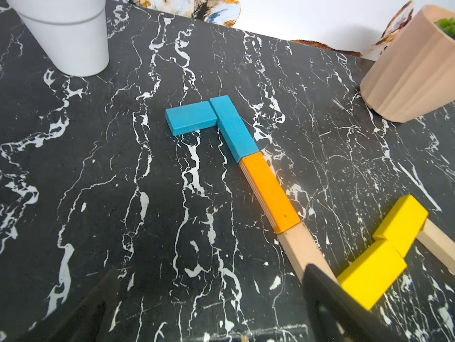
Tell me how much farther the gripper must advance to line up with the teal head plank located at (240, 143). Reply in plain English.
Roughly 0.161 m.
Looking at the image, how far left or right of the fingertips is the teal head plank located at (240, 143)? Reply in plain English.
Should be 0.036 m to the right.
